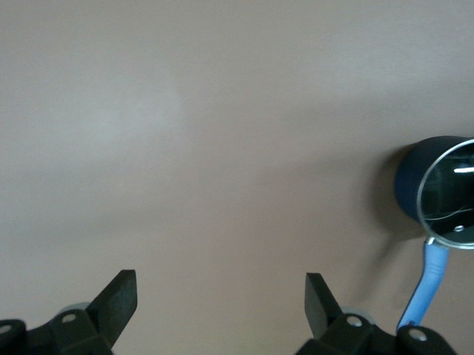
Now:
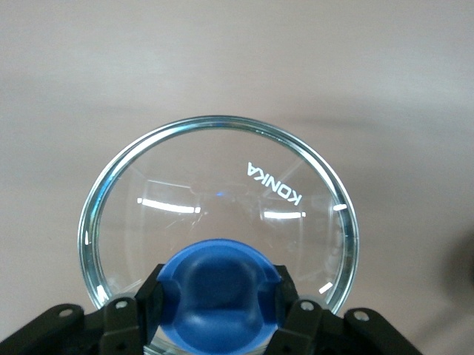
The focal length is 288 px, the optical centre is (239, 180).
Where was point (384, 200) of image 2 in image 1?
[300, 159]
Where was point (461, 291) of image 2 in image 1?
[395, 218]
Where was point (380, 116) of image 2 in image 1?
[272, 93]
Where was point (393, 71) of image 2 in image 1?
[269, 56]
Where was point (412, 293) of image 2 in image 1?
[355, 232]
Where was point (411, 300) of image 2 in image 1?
[357, 238]
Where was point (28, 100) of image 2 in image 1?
[3, 156]
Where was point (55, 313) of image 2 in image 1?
on the gripper
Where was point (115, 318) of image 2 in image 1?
on the gripper
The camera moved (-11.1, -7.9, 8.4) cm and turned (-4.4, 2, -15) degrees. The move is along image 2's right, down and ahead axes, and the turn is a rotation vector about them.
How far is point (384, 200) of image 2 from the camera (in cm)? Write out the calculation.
In image 1: (300, 159)
Lens distortion: small
Corrected for the turn = (300, 159) rotated by (4.4, -2, 15) degrees = (296, 152)
Shift in x = 296 - 384 = -88 px
Pixels from centre = 296 - 239 = 57 px
Depth = (focal length × move right - pixels from centre × move ahead) / shift = (288 × (-11.1) - 57 × 8.4) / (-88) = (-3196.8 - 478.8) / (-88) = -3675.6 / (-88) = 41.8 cm
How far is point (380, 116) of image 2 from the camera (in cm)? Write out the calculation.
In image 1: (272, 93)
Lens distortion: small
Corrected for the turn = (272, 93) rotated by (4.4, -2, 15) degrees = (287, 80)
Shift in x = 287 - 380 = -93 px
Pixels from centre = 287 - 239 = 48 px
Depth = (focal length × move right - pixels from centre × move ahead) / shift = (288 × (-11.1) - 48 × 8.4) / (-93) = (-3196.8 - 403.2) / (-93) = -3600 / (-93) = 38.7 cm
